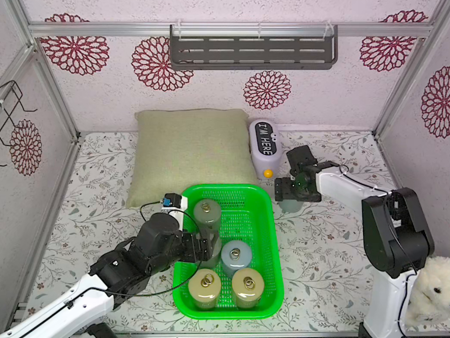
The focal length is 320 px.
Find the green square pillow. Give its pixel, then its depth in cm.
(206, 147), 101.9 cm
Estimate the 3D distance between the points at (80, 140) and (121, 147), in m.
0.190
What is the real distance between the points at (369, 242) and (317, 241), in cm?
40.1
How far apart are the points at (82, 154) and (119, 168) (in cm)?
16.0
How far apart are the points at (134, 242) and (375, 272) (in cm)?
44.7
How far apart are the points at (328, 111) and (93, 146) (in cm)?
90.0
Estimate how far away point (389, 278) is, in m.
0.557
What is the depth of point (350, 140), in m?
1.225
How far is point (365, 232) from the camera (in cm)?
56.9
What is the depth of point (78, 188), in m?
1.086
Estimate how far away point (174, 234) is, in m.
0.586
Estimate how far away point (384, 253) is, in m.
0.529
